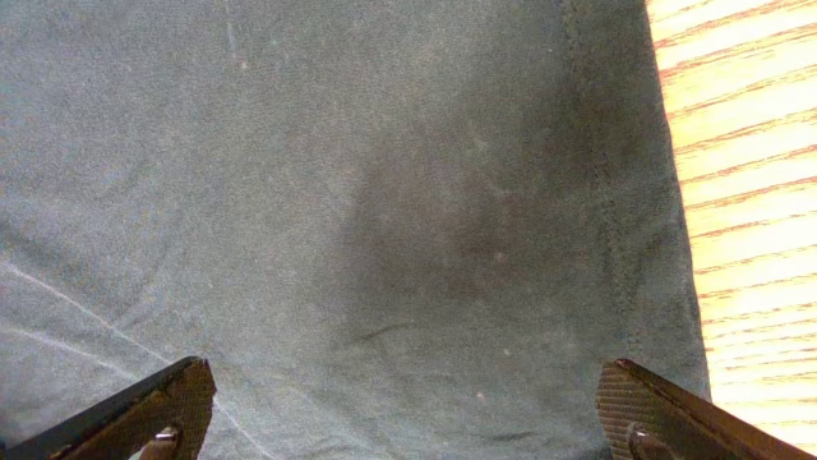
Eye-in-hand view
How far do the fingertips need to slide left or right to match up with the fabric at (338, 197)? left 2.5 centimeters
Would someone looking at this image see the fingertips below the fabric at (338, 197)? yes
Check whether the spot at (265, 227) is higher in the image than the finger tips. yes
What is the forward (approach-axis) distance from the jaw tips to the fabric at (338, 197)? about 7.3 centimeters
